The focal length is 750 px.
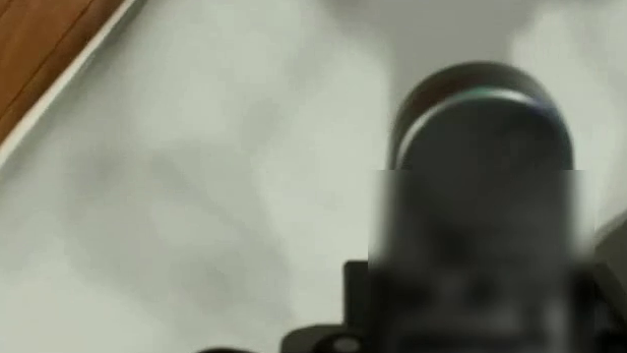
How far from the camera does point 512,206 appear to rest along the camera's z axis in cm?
14.9

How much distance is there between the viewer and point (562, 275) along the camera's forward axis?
0.506 feet

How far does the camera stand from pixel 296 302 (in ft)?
1.141

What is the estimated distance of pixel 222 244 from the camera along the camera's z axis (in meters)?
0.341

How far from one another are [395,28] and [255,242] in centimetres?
11.3

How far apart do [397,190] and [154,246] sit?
0.703 feet

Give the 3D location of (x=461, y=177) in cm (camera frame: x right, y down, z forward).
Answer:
(3.0, 0.0, 14.8)

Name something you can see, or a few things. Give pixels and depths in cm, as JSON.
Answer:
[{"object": "remote", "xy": [489, 144], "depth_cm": 14.5}]

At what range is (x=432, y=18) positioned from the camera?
1.017 ft

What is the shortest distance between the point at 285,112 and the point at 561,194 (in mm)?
189

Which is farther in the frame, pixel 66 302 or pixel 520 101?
pixel 66 302

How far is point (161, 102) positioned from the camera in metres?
0.326

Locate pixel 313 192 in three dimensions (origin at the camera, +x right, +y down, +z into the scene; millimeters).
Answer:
(0, 8, 332)

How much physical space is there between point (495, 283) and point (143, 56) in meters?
0.215

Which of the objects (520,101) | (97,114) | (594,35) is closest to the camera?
(520,101)

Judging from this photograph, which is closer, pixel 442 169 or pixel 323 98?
pixel 442 169

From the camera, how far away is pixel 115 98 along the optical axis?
0.329 metres

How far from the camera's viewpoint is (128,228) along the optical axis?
0.341 m
